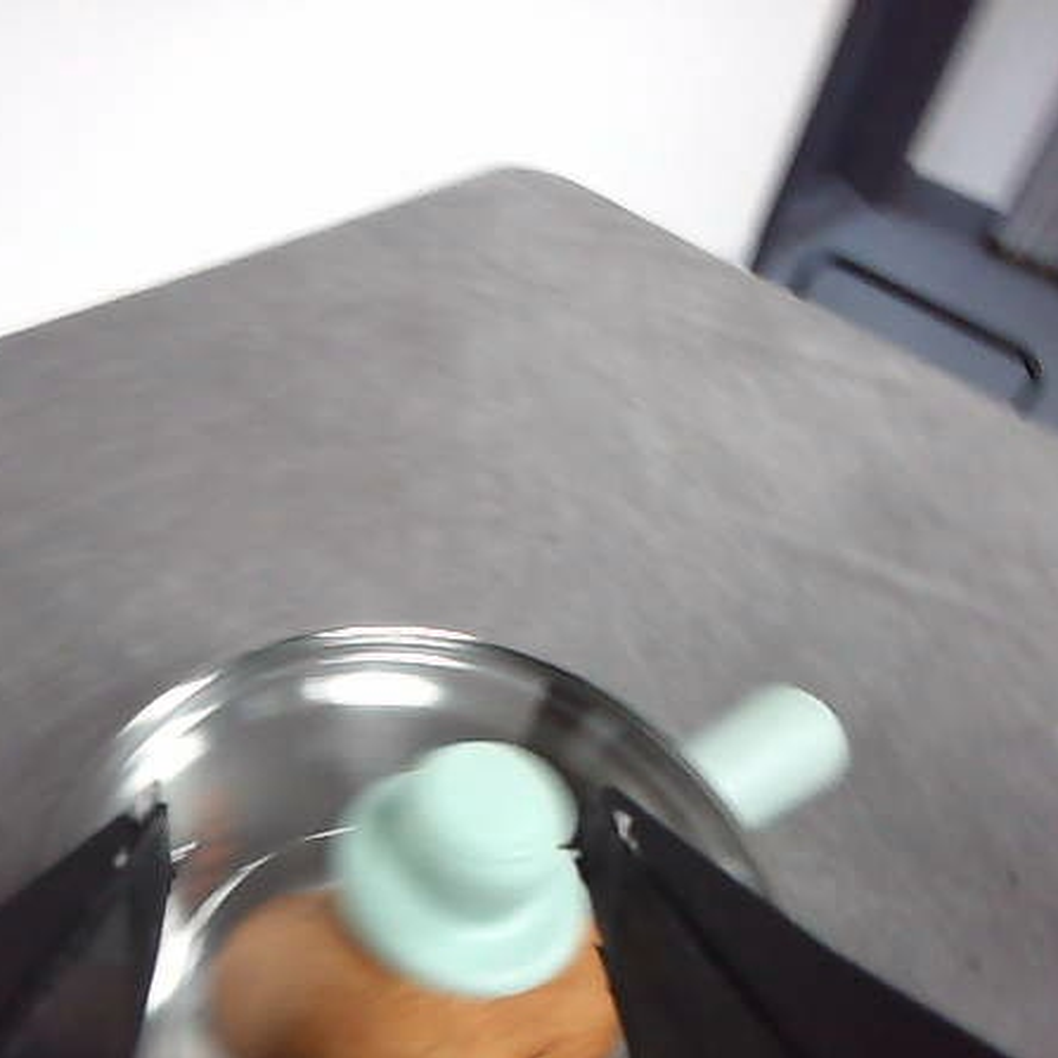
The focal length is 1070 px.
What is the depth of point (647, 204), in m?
1.11
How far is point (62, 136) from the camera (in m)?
0.54
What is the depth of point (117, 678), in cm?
43.0
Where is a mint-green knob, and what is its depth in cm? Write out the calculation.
Pixel: (460, 881)
Edge pixels: (442, 748), (476, 994)
Size in pixels = sqrt((476 - 442)^2 + (994 - 748)^2) = 248 px
Actual size: about 4.4 cm
Distance = focal length * actual size / size in pixels = 1070 * 4.4 / 248 = 19.0 cm
